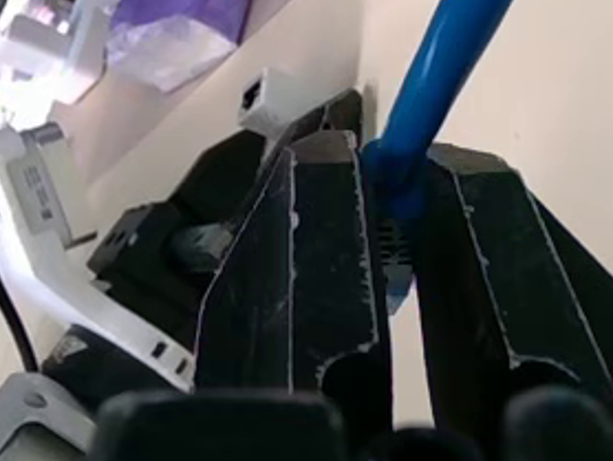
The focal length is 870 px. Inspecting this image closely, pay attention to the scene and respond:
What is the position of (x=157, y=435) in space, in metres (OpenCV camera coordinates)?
(-0.010, 0.013, 0.059)

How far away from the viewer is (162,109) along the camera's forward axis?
51.0 centimetres

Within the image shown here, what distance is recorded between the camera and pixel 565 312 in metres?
0.07

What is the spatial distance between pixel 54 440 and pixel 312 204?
0.19m

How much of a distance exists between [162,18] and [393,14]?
0.520ft

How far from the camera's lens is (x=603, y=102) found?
0.682 ft

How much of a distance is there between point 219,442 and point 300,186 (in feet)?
0.10

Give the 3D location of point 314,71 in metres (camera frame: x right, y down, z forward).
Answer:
(0.003, -0.066, 0.356)

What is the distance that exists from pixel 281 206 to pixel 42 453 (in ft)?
0.62

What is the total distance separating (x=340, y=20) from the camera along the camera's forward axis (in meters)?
0.35

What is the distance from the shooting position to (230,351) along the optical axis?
0.230 ft

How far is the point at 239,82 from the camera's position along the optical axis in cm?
41.6

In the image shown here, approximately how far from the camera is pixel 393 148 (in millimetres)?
92

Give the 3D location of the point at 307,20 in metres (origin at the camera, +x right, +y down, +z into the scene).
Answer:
(0.000, -0.091, 0.374)

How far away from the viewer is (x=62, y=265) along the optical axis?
0.24 metres

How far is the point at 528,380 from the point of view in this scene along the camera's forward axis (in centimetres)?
6.8
